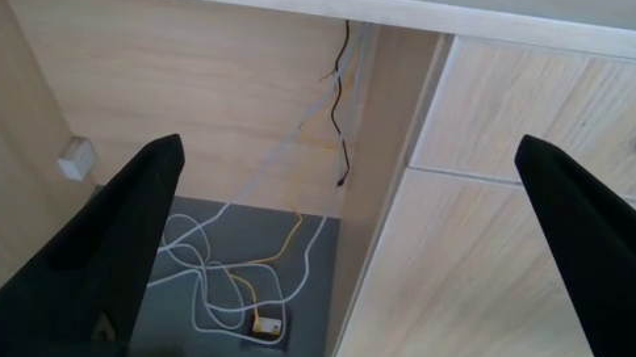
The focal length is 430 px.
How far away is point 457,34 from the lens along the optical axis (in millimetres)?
261

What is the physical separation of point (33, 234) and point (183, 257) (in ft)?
1.149

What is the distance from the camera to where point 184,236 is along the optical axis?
1.203 meters

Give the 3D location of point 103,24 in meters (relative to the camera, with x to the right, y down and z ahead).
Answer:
(-0.424, -0.307, 0.865)

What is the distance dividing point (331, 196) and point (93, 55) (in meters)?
0.657

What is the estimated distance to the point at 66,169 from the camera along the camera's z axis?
1094mm

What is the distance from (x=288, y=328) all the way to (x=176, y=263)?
34.2 centimetres

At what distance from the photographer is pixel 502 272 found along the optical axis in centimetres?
46.4

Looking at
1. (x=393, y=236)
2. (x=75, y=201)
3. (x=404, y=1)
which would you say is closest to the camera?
(x=404, y=1)

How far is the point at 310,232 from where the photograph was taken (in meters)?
1.223

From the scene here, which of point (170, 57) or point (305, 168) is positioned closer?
point (170, 57)

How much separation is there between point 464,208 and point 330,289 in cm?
80.3

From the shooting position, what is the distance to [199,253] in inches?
46.34

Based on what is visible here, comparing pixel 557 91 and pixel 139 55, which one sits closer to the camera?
pixel 557 91

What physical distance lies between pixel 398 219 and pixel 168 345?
0.840 meters

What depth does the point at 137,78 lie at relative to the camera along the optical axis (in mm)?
958

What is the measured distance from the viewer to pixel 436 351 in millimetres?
674

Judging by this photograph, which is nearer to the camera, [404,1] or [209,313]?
[404,1]

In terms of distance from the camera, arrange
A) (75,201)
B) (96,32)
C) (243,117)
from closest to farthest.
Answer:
(96,32) < (243,117) < (75,201)

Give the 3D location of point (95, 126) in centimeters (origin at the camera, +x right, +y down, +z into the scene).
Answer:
(-55.1, -12.9, 109.3)

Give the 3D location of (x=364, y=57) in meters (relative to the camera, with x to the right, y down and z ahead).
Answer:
(0.093, -0.232, 0.829)

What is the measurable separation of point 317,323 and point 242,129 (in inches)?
20.02

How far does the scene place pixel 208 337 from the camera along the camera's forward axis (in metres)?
1.060
